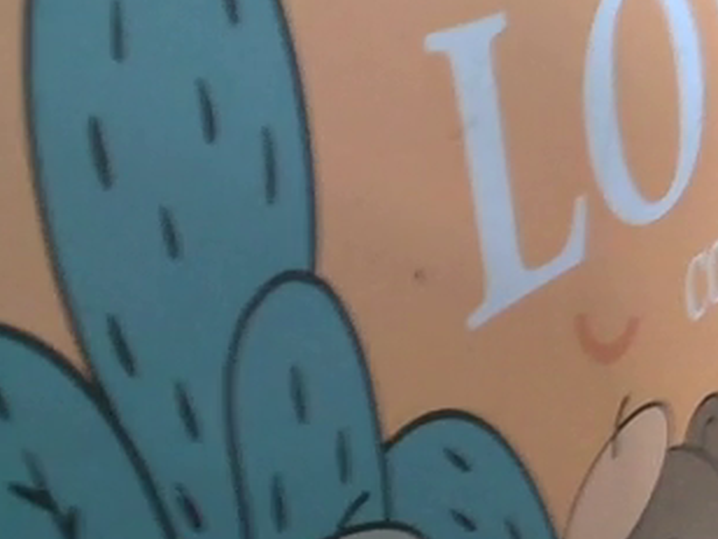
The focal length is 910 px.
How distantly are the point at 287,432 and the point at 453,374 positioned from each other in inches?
0.68

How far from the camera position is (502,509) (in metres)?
0.084

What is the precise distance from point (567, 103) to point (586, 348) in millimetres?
24

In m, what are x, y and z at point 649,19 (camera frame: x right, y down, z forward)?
(0.029, -0.025, 0.092)

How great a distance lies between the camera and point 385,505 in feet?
0.245

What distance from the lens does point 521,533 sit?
8.6cm

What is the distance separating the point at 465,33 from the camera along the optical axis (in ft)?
0.251

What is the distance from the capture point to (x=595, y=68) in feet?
0.286

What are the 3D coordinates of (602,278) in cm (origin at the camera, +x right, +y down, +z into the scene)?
(2.4, 0.1, 9.1)

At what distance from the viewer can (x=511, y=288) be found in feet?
0.270

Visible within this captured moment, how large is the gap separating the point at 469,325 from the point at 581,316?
0.61 inches

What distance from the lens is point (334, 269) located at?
70 mm

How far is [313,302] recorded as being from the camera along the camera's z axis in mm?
69

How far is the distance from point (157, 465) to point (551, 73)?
0.049 m

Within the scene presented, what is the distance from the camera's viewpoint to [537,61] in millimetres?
82

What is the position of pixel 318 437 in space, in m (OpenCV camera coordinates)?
(-0.003, 0.013, 0.070)
